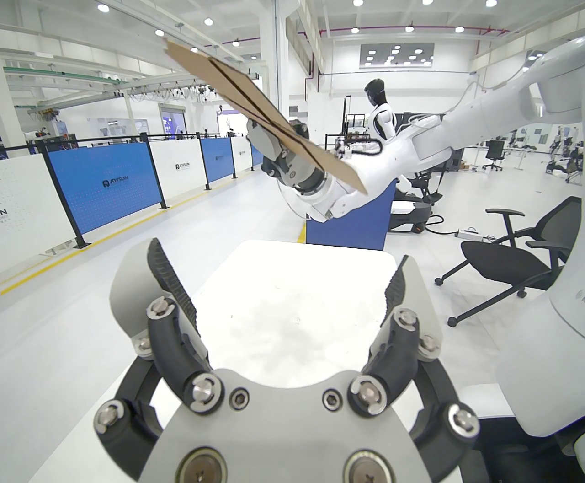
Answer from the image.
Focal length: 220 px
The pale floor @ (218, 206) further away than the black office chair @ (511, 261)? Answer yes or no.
yes
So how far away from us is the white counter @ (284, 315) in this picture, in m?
Maybe 0.551 m.
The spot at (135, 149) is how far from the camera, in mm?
Depth: 3029 mm.
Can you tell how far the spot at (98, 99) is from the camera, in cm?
460.8 cm.
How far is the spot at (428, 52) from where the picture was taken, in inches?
Somewhere near 196.1 in.
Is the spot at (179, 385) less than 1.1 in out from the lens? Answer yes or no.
no
